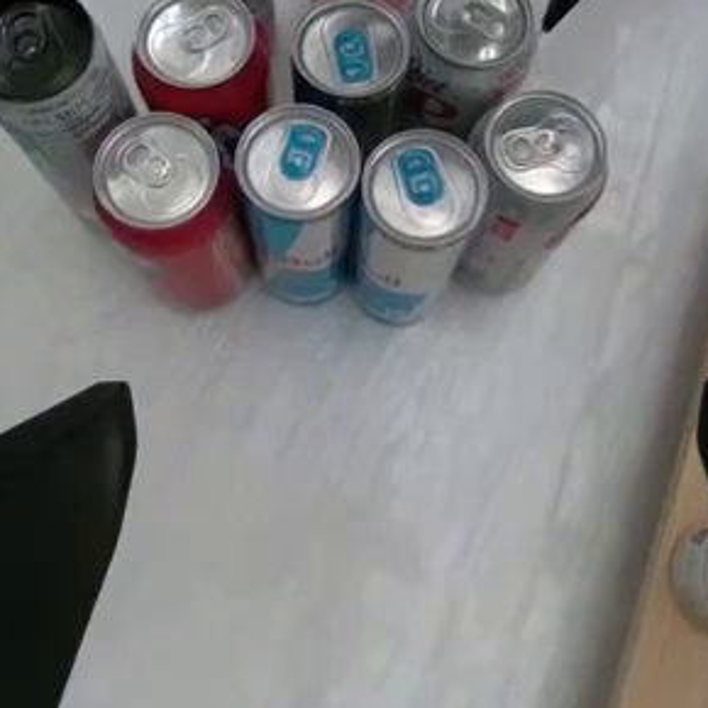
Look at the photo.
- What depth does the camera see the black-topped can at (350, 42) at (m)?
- Roughly 0.344 m from the viewpoint.
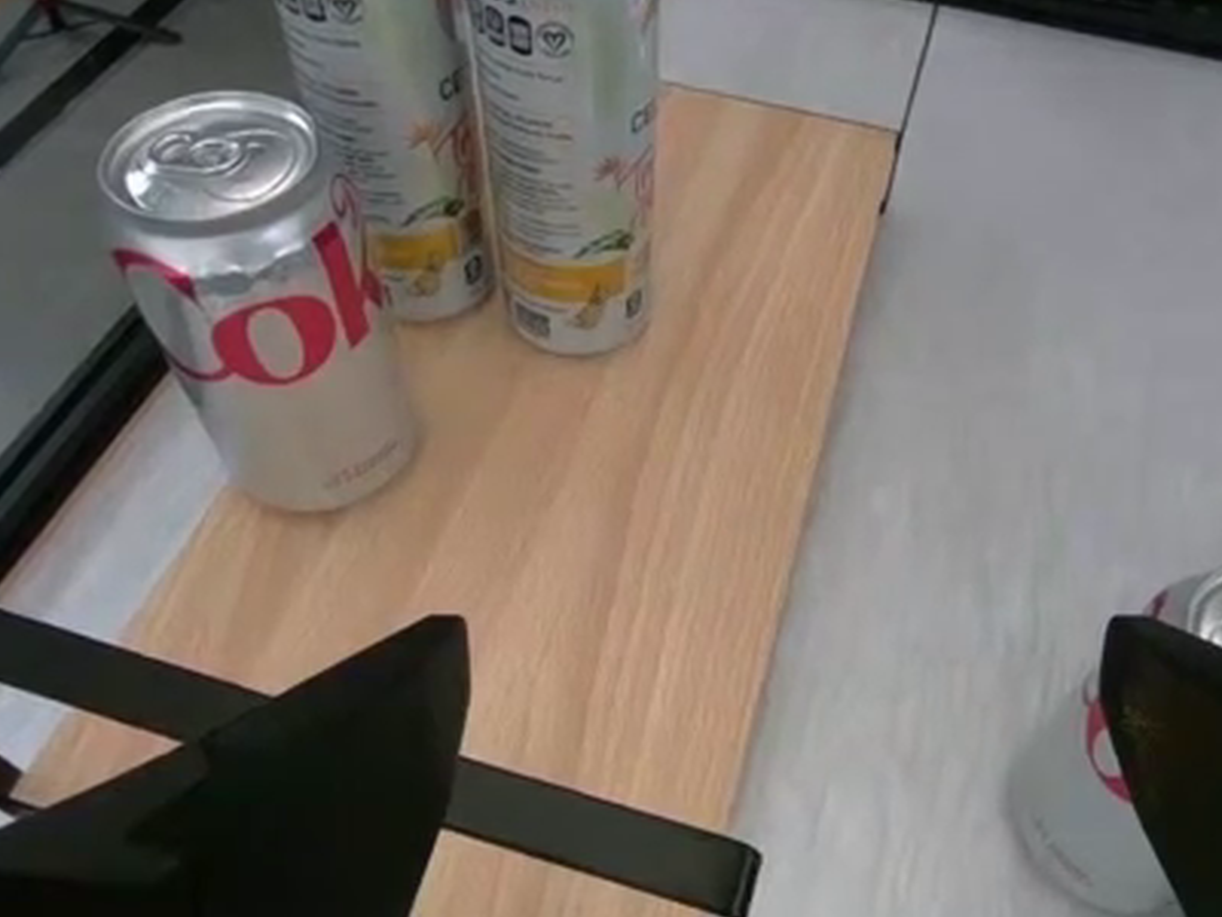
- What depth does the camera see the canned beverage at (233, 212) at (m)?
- Roughly 0.244 m from the viewpoint.
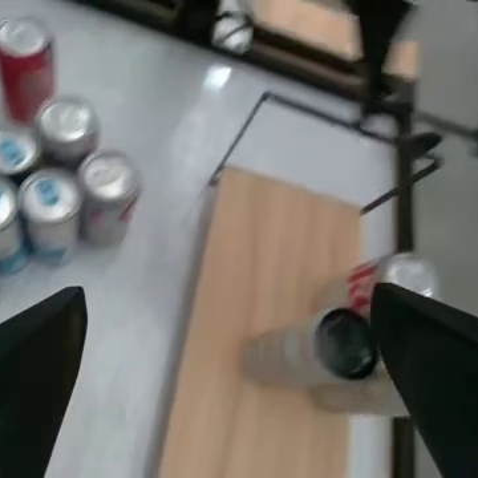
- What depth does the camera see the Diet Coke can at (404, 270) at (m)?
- Roughly 0.413 m from the viewpoint.
